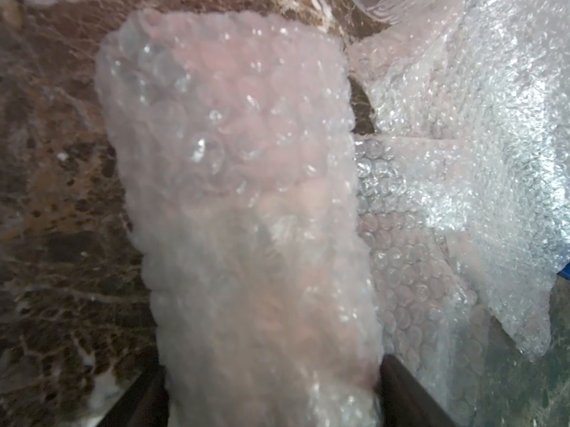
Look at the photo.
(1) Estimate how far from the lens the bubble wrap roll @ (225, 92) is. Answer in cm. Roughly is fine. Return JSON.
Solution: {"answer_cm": 7}
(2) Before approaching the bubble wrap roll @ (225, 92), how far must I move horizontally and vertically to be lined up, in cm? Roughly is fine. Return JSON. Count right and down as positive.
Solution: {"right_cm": -1, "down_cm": -7}
